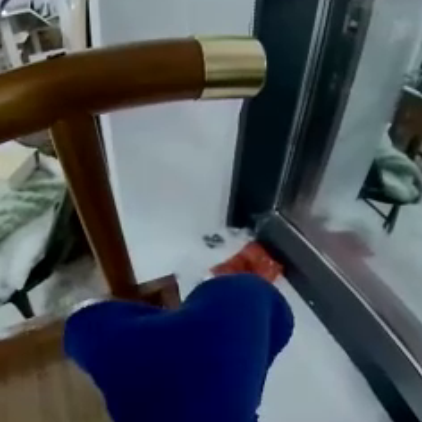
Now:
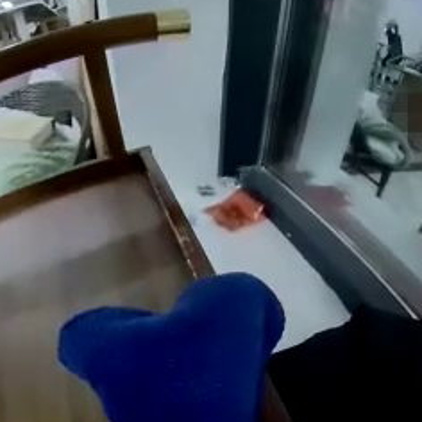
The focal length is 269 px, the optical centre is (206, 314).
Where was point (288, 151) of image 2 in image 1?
[305, 191]
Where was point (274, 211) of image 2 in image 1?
[295, 271]
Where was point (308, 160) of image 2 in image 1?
[325, 201]
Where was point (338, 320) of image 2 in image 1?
[370, 412]
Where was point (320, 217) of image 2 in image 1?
[347, 280]
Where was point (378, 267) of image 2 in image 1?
[411, 344]
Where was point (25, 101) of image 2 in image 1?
hidden
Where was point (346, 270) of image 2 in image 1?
[379, 354]
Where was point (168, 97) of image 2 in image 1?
[175, 133]
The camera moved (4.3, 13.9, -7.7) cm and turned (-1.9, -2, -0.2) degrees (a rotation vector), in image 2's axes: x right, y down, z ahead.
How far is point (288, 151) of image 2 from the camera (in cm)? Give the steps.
Same point in image 1: (305, 191)
Lens distortion: too large to triangulate
Estimated depth ≈ 71.1 cm
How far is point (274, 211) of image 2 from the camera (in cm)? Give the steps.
Same point in image 1: (295, 271)
Lens distortion: too large to triangulate
Estimated depth ≈ 61.6 cm
